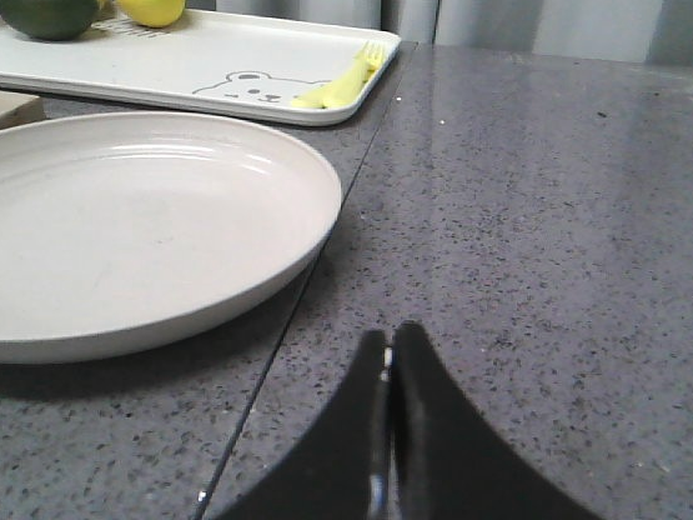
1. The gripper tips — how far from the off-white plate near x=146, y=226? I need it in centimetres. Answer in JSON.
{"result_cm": 21}
